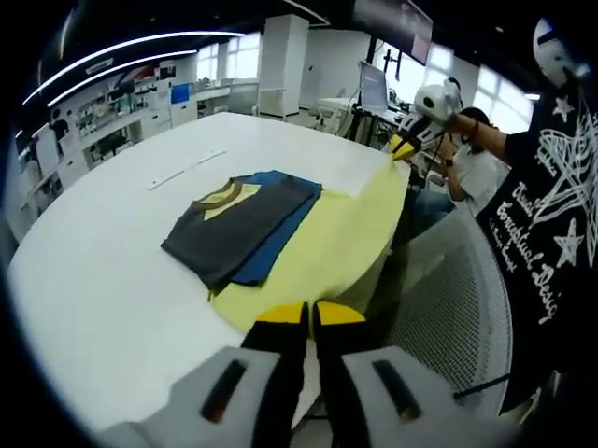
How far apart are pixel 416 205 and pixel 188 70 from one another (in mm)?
6927

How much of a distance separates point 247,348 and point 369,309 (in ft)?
0.830

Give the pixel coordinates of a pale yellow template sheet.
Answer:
[327,243]

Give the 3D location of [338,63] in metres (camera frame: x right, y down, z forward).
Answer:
(0.718, -3.614, 3.484)

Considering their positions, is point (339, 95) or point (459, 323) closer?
point (459, 323)

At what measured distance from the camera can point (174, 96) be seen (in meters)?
1.694

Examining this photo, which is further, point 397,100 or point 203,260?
point 397,100

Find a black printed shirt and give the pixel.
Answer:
[551,205]

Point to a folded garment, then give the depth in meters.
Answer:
(248, 229), 0.347 meters

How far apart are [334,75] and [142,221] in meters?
4.886

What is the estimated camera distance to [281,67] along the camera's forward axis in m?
3.205

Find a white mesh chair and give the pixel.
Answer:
(448, 299)

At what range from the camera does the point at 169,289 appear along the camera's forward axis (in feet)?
0.777

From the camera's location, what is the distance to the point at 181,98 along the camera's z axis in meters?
1.784

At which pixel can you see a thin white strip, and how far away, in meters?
[187,168], 0.505 meters

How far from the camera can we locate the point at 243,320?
22.6 cm

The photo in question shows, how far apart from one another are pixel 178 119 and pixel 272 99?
6.786 feet

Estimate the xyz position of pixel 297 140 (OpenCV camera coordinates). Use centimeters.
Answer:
(-4.0, -31.0, 72.9)

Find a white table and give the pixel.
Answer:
[112, 280]

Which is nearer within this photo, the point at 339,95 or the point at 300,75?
the point at 339,95

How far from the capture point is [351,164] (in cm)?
61.5

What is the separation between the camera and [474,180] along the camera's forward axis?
0.736m

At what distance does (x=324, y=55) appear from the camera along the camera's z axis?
3.471 meters
